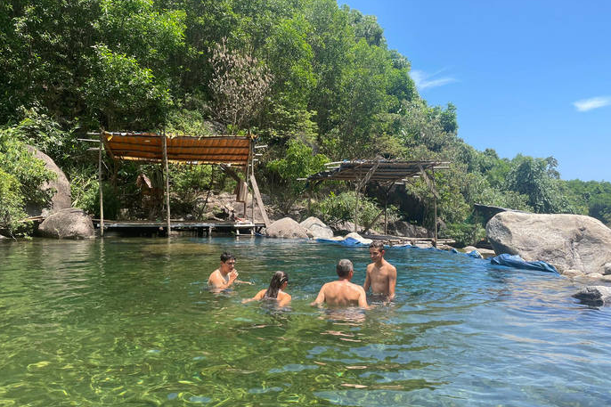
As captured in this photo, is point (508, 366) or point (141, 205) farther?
point (141, 205)

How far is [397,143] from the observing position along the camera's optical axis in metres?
31.5

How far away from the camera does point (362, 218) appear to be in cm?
2320

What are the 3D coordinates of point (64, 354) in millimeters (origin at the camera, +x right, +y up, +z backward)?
(-2091, -1306, -3739)

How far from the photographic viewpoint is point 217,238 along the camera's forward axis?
17.7 m

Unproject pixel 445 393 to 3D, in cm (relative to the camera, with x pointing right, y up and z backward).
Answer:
(103, -139, -320)

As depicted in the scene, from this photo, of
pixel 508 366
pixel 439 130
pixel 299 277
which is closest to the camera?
pixel 508 366

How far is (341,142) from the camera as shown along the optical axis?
30938mm

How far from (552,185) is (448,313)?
3380 cm

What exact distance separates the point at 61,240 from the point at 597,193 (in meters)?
75.4

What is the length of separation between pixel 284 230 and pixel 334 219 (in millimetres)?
5613

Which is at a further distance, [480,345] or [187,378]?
[480,345]

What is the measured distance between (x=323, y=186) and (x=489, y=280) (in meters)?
19.3

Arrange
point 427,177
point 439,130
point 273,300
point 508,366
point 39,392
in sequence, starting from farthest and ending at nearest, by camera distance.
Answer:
point 439,130 → point 427,177 → point 273,300 → point 508,366 → point 39,392

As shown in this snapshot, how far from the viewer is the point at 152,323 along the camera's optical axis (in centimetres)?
481

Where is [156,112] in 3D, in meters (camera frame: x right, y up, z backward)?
(-7.53, 4.58, -21.72)

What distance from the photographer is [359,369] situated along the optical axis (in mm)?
3606

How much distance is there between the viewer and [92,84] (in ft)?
62.2

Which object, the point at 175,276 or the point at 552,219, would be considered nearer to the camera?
the point at 175,276

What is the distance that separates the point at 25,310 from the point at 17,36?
1886cm

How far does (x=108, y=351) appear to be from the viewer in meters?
3.84

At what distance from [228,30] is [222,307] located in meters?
23.1

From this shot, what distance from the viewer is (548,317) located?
19.1 ft
